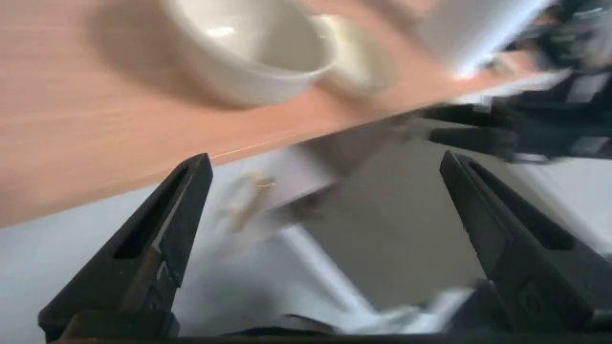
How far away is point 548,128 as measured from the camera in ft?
1.091

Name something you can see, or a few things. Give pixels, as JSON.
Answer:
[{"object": "deep bowl", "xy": [254, 53]}]

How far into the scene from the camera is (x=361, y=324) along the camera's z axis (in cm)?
109.3

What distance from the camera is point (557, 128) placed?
0.330 m
